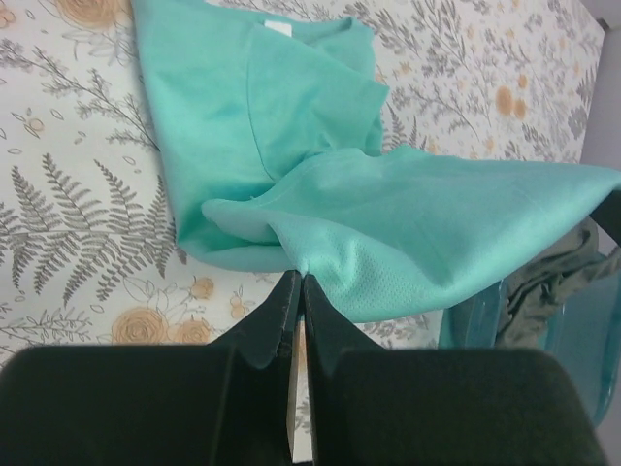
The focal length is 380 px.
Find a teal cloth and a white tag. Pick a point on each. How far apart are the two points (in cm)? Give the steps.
Teal cloth: pixel (266, 116), depth ≈ 31.5 cm
White tag: pixel (283, 28), depth ≈ 32.0 cm
Gap across the image ≈ 7.8 cm
Depth gap = 32.0 - 31.5 = 0.5 cm
Straight-line distance = √(gap across the image² + depth gap²) = √(7.8² + 0.5²) = 7.8 cm
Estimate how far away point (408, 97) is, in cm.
41.7
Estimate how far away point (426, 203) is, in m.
0.196
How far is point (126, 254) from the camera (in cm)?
27.8
